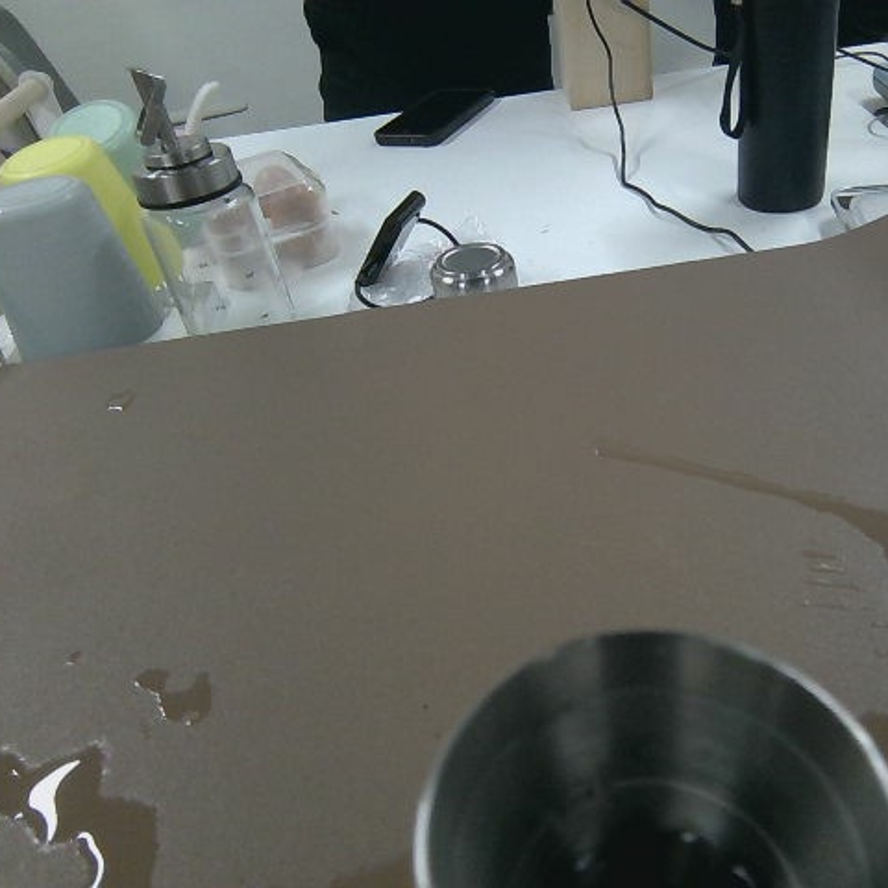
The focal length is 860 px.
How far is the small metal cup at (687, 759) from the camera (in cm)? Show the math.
Actual size ≈ 9.4 cm
Edges: (443, 759), (885, 759)
Size in pixels = 885 − 443 = 442 px
Distance = focal length × actual size ÷ size in pixels = 860 × 9.4 ÷ 442 = 18.3 cm
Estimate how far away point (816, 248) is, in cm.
41.6
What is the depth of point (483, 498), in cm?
30.0
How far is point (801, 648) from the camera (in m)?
0.238
